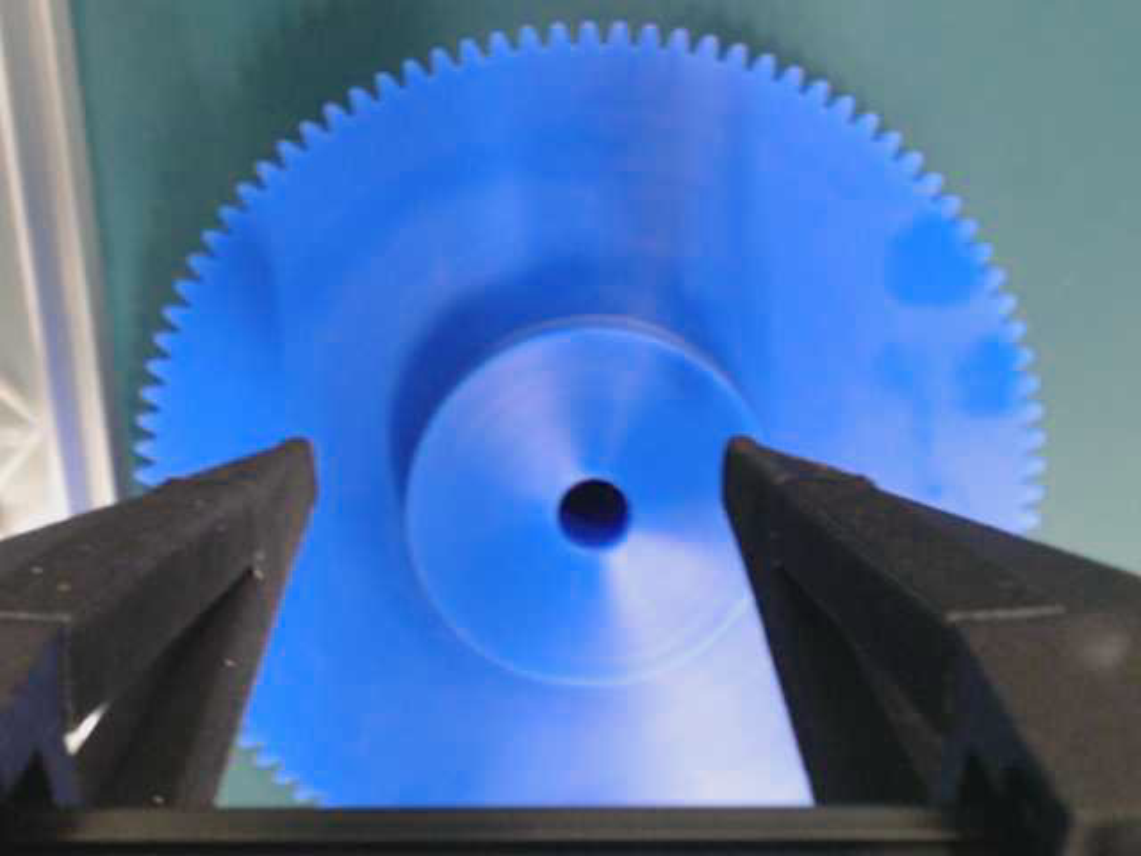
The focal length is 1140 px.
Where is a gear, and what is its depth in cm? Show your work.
Location: (564, 263)
Edges: (145, 414), (1038, 414)
Apparent size = 1038 − 145 = 893 px
Real size ≈ 16.3 cm
Distance = focal length × real size / apparent size = 1140 × 16.3 / 893 = 20.8 cm
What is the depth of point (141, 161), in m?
0.197
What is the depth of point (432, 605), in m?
0.215
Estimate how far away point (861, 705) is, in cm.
13.2
